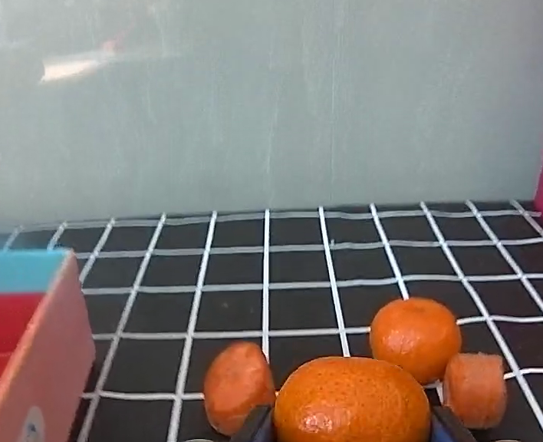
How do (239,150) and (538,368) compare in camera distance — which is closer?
(538,368)

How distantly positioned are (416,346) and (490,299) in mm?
101

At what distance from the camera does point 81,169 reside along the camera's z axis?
0.457 metres

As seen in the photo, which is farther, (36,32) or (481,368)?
(36,32)

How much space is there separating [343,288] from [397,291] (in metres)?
0.031

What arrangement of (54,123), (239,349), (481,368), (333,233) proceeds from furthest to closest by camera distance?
(54,123), (333,233), (239,349), (481,368)

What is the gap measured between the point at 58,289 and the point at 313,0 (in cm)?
29.2

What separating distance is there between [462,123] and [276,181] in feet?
0.519

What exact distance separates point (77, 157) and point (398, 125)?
0.261 m

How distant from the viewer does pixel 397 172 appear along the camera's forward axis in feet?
1.512

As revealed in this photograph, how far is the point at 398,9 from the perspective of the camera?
0.412 metres

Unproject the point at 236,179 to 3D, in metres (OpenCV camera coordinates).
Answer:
(-0.028, -0.033, 0.463)

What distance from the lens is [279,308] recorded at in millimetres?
309

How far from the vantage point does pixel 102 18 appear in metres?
0.413

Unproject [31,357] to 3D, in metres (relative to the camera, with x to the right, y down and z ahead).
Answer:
(-0.087, 0.046, 0.189)

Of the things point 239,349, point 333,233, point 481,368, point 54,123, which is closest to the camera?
point 481,368

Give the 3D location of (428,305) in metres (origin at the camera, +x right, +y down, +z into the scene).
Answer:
(0.068, 0.036, 0.240)

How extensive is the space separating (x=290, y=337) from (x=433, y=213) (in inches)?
7.25

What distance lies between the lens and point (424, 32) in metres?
0.418

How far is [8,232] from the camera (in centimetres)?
42.1

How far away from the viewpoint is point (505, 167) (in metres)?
0.458

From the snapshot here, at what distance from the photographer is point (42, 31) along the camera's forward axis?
41.4 centimetres
